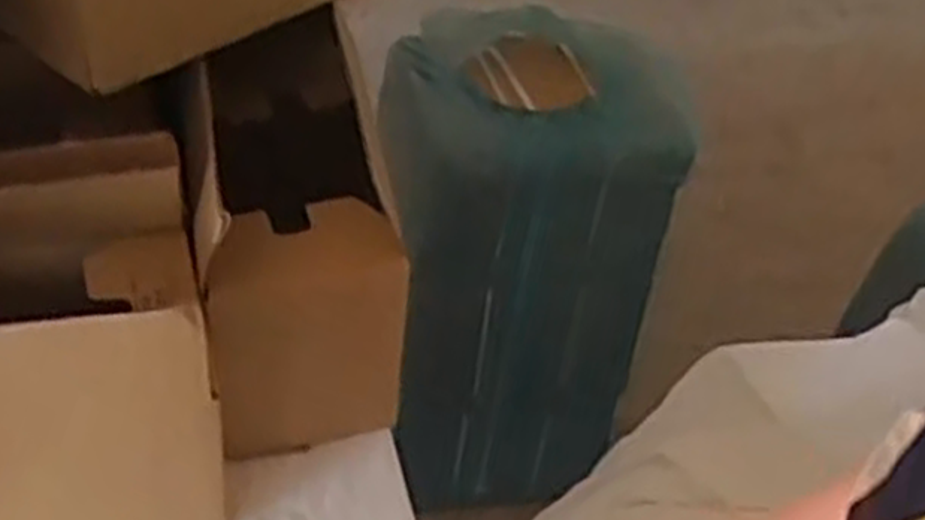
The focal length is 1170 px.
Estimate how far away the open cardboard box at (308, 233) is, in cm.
79.6
